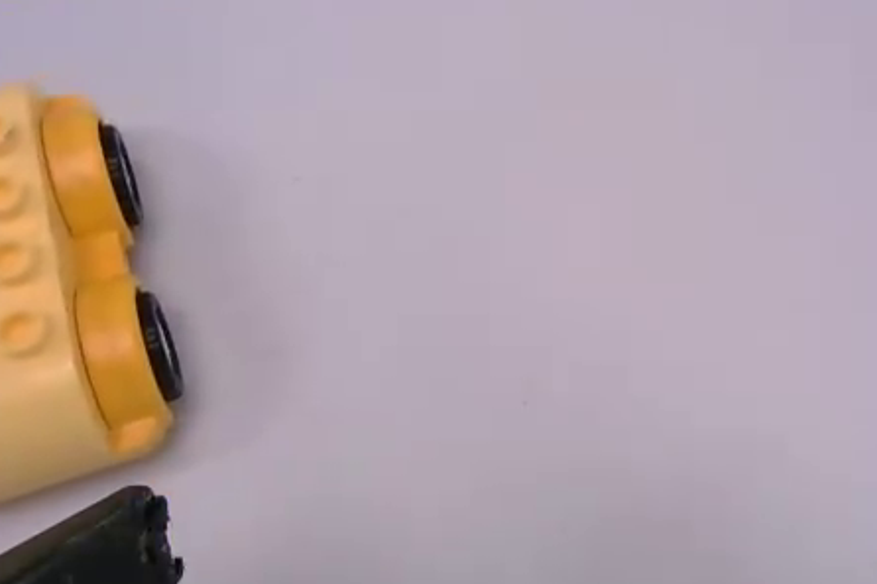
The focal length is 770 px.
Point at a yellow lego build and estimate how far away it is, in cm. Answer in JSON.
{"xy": [46, 382], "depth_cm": 15.0}
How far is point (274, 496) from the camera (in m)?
0.185
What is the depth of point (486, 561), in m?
0.190
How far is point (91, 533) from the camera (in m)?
0.080
